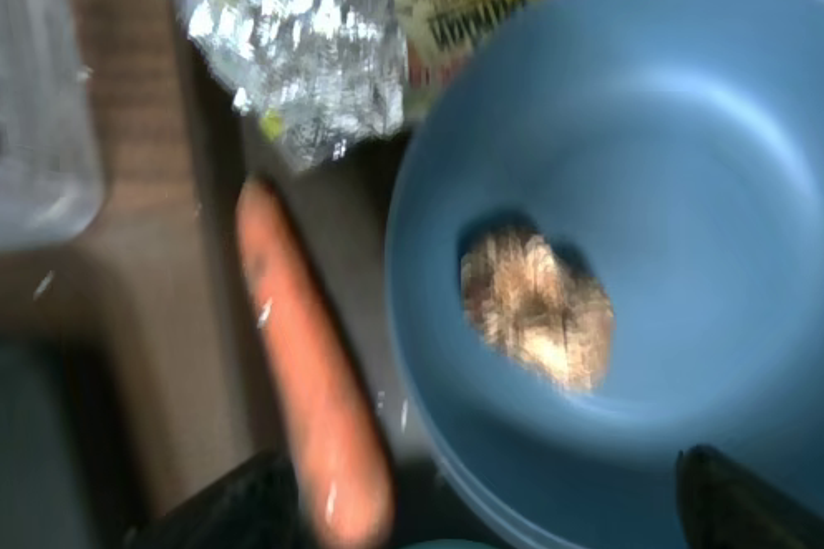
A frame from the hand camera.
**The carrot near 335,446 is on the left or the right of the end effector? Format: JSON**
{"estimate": "left"}

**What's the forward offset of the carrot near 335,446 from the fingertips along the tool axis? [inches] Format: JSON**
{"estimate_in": 2.7}

